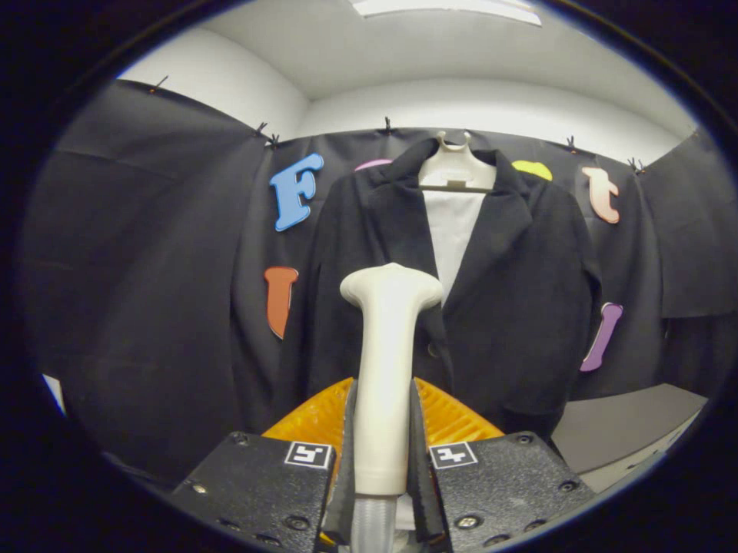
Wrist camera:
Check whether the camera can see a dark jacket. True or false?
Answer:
true
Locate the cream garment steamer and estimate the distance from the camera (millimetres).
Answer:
(x=384, y=369), 118 millimetres
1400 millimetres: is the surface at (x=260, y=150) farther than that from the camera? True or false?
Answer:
false
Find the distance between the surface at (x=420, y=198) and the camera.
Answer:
303 millimetres
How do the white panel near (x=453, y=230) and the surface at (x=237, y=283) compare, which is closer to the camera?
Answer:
the white panel near (x=453, y=230)
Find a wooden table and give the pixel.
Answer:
wooden table not found
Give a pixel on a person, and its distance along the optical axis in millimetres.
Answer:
not in the image
